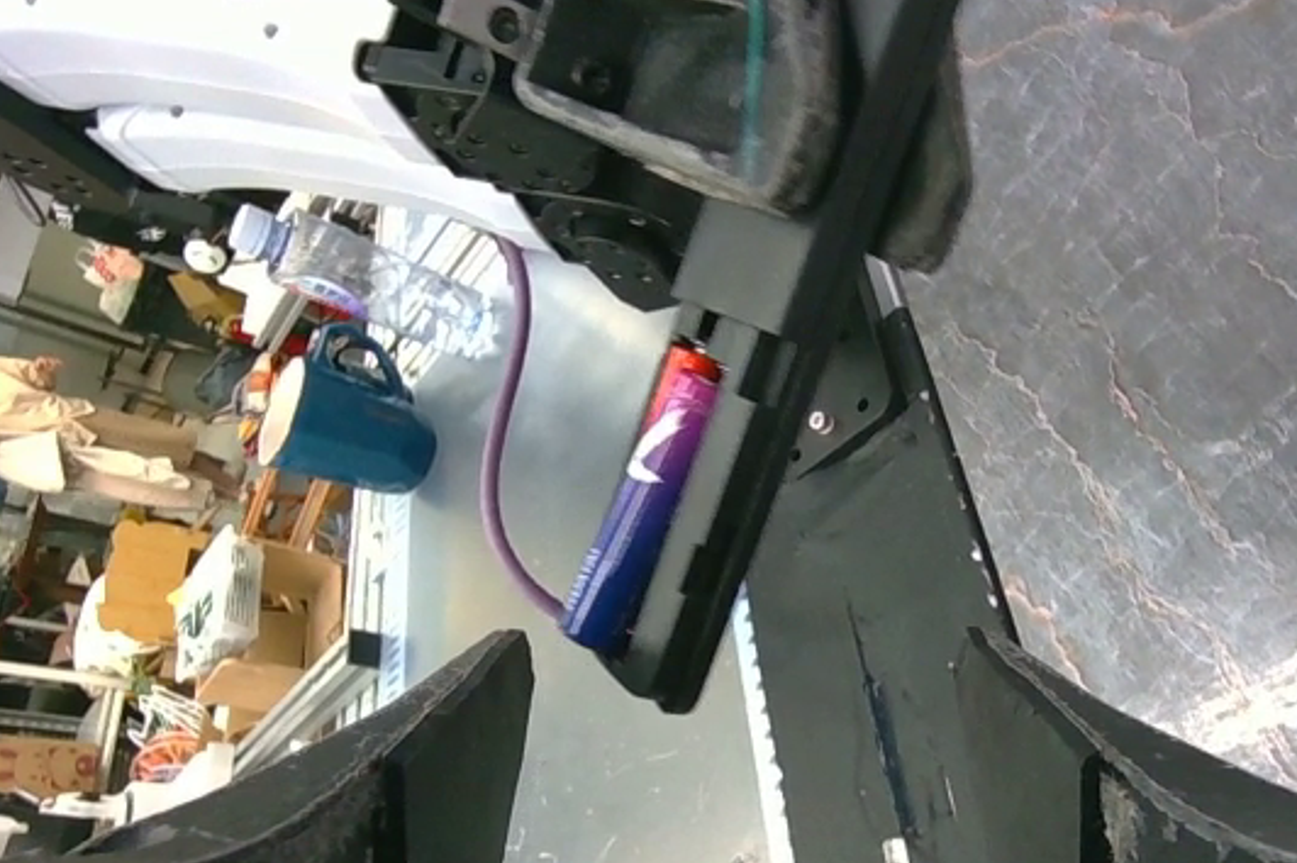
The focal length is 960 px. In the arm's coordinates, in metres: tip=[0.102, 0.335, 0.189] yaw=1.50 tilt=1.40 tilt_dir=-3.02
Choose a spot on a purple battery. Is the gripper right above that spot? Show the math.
Purple battery: pixel (620, 564)
Where the gripper would land: (739, 647)
Error right in the image ~ 0.001 m
Error up in the image ~ 0.007 m
Image right, in the arm's axes = (cos(yaw), sin(yaw)) = (cos(1.50), sin(1.50)) = (0.071, 0.997)
Image up, in the arm's axes = (-sin(yaw), cos(yaw)) = (-0.997, 0.071)
Move = error right * image right + error up * image up = 0.001 * (0.071, 0.997) + 0.007 * (-0.997, 0.071) = (-0.007, 0.001) m
Target = tip + move = (0.102, 0.335) + (-0.007, 0.001) = (0.095, 0.336) m
Distance to move = sqrt((-0.007)**2 + 0.001**2) = 0.007 m
Lined up (within 0.02 m)? 0.007 < 0.02, so yes
